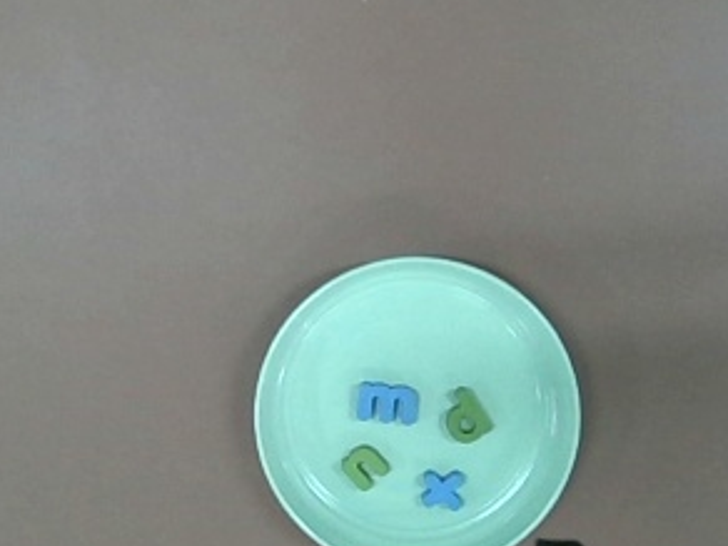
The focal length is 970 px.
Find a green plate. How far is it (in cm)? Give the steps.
Location: (417, 405)
Opposite edges: (304, 303), (532, 530)
Apparent size = √((532 − 304)² + (530 − 303)²) = 322 px
True size ≈ 19.9 cm
Distance = focal length × true size / apparent size = 970 × 19.9 / 322 = 59.9 cm
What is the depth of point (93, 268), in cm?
62.8
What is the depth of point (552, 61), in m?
0.606
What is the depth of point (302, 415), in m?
0.620
